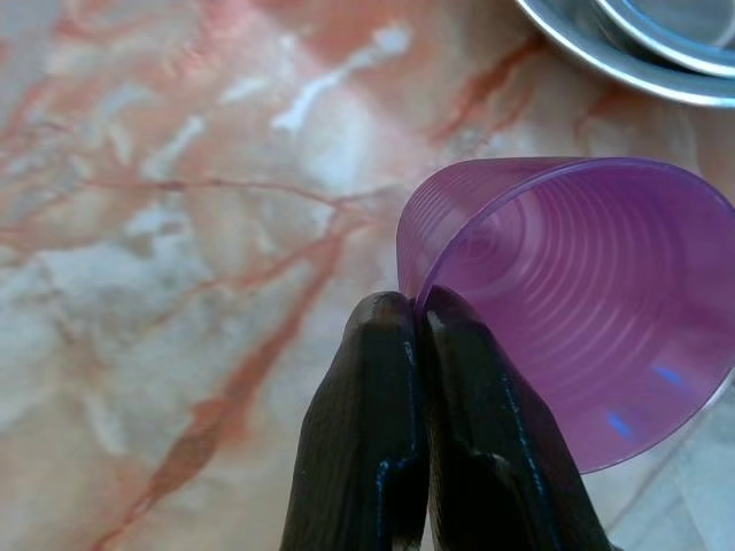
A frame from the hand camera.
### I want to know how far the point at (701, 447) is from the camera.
Looks like 17.4 centimeters.

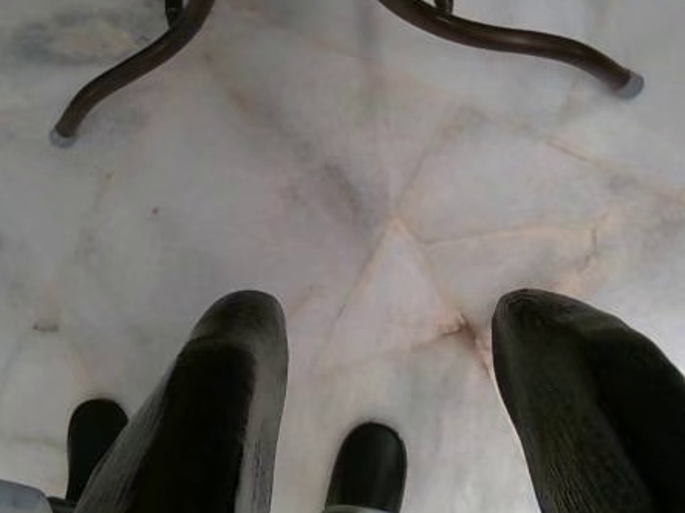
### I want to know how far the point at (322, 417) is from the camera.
Looks like 64.4 centimeters.

